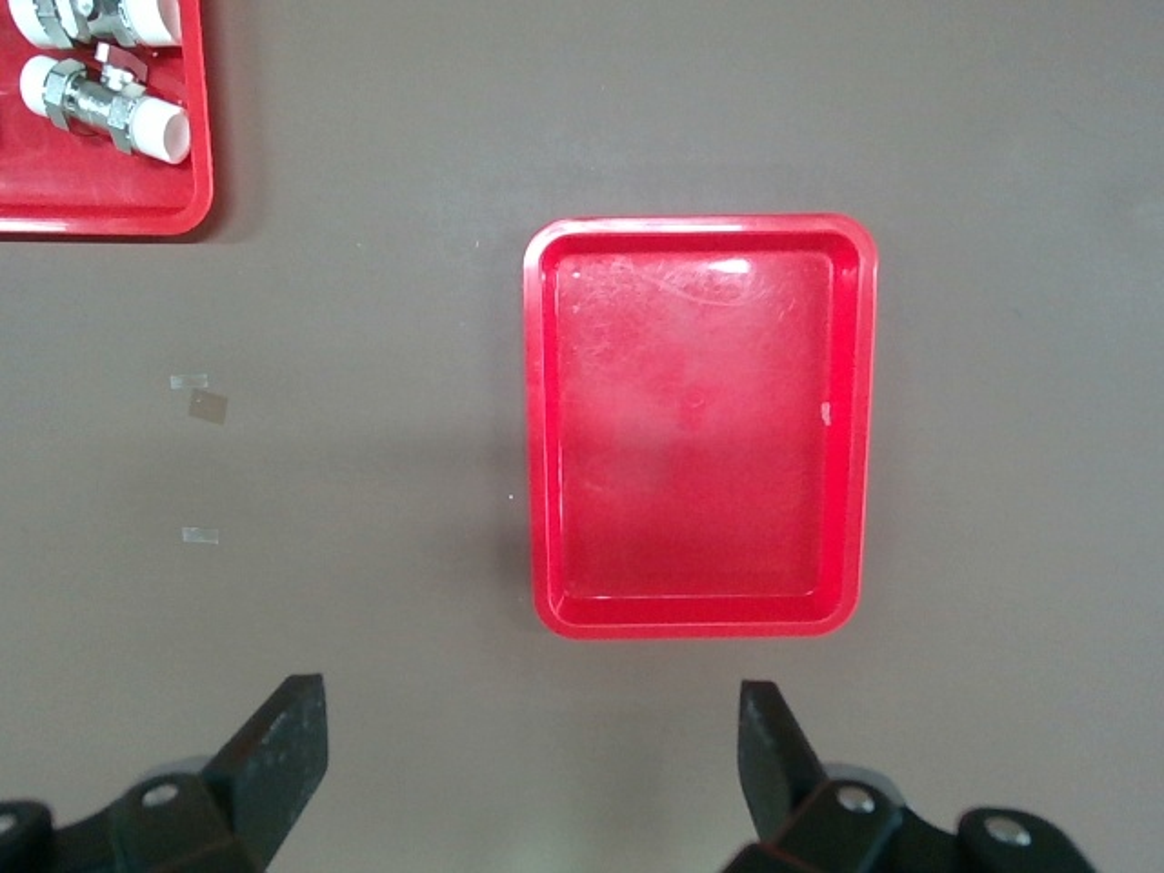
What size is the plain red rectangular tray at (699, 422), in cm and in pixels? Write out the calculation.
Real size ≈ 33.1 cm
Edge pixels: (699, 218), (705, 638)
Size in pixels = √((705 - 699)² + (638 - 218)²) = 420 px
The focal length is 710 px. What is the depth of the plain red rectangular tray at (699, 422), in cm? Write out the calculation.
Distance = focal length × real size / size in pixels = 710 × 33.1 / 420 = 56.0 cm
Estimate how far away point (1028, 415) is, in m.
0.57
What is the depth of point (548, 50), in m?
0.52
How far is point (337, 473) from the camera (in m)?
0.58
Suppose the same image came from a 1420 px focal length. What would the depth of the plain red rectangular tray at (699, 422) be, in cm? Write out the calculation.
Distance = focal length × real size / size in pixels = 1420 × 33.1 / 420 = 111.9 cm
